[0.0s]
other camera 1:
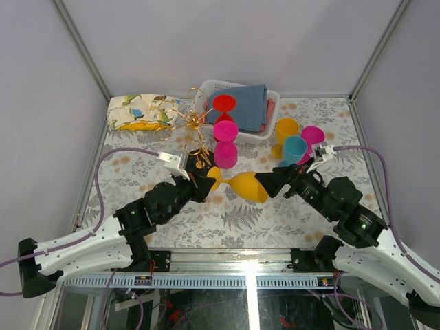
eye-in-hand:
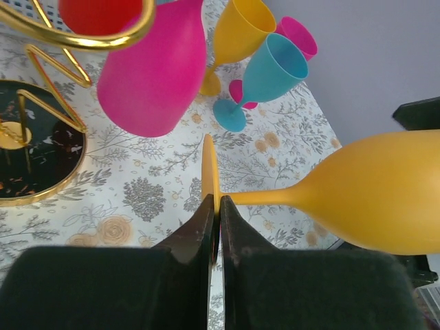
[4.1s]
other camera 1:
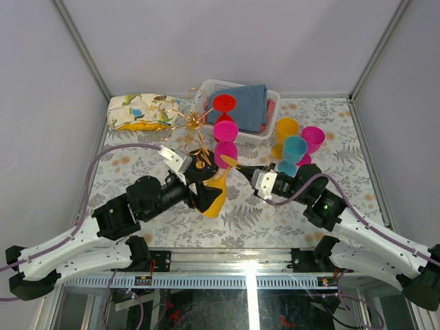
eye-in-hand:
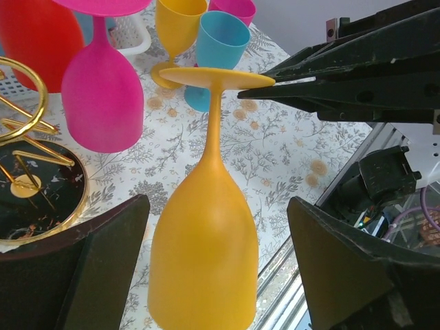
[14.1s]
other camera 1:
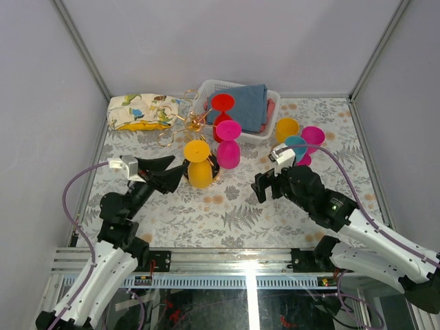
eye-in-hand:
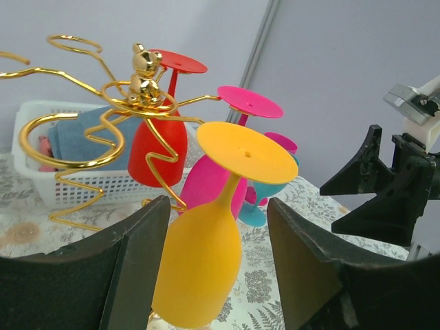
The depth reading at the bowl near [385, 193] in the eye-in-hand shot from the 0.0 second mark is 5.3 inches.
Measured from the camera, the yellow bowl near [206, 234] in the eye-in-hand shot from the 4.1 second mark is 6.3 inches away.
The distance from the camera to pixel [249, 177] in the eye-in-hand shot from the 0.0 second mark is 19.2 inches.
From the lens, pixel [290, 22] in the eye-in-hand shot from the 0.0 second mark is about 18.0 inches away.
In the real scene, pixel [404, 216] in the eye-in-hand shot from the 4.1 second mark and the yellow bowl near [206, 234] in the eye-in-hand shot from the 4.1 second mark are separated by 22.5 inches, point to point.
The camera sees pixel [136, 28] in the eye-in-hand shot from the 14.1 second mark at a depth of 24.4 inches.
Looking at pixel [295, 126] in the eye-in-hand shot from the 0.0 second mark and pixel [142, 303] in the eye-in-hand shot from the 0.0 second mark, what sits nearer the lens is pixel [142, 303] in the eye-in-hand shot from the 0.0 second mark.
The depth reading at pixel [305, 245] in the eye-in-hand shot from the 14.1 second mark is 3.4 inches.
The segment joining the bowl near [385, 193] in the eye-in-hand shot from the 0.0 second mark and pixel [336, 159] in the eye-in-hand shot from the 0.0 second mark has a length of 1.3 inches.
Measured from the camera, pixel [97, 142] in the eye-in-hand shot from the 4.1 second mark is 10.9 inches away.
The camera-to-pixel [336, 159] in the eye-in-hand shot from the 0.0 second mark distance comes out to 6.2 inches.
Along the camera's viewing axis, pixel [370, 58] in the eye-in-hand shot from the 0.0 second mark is 25.7 inches out.
